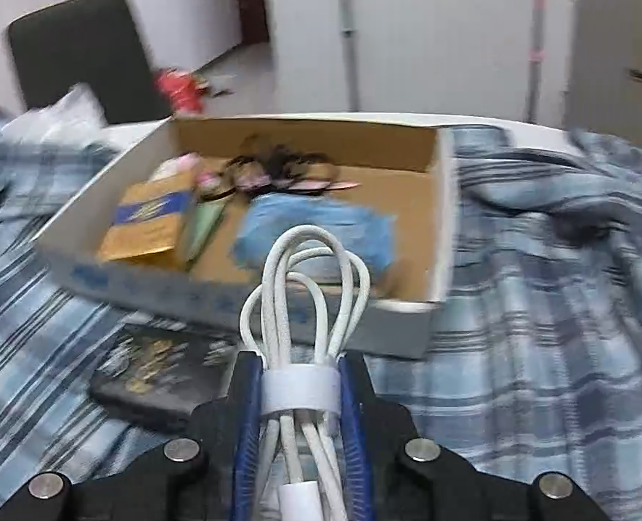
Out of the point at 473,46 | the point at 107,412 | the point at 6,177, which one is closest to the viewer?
the point at 107,412

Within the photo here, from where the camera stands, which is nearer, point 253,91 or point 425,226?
point 425,226

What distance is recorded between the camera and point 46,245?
0.236 metres

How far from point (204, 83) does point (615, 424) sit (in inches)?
119.70

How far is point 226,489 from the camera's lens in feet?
0.235

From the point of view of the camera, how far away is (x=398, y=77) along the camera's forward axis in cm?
130.9

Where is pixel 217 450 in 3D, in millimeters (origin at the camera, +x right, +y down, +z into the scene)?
(-20, 37, 80)

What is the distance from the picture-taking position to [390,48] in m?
1.257

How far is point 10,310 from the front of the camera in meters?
0.250

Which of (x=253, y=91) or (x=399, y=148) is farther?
(x=253, y=91)

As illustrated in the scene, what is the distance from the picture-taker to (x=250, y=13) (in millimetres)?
3674

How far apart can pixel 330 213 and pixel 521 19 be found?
1.264m

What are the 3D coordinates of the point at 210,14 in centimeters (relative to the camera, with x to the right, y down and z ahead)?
(-91.2, -208.0, 328.4)

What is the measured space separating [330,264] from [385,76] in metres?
1.259

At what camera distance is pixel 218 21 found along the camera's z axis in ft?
11.267

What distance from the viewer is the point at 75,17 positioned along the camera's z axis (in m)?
0.838

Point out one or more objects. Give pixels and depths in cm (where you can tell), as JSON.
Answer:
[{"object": "box", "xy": [411, 324], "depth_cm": 19.4}, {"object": "white cable", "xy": [301, 390]}]

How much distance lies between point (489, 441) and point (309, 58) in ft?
4.509
